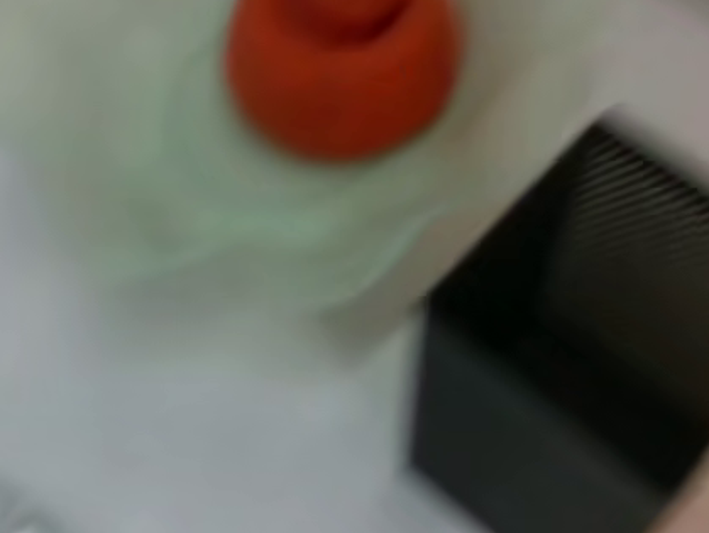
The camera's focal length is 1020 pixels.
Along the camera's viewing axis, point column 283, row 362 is 0.347 metres out.
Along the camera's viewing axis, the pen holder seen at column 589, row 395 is 0.337 metres out.
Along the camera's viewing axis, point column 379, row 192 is 0.365 metres out.
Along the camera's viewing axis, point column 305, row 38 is 0.347 metres out.
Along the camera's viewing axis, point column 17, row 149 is 0.352 metres out.
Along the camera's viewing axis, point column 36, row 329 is 0.354 metres out.
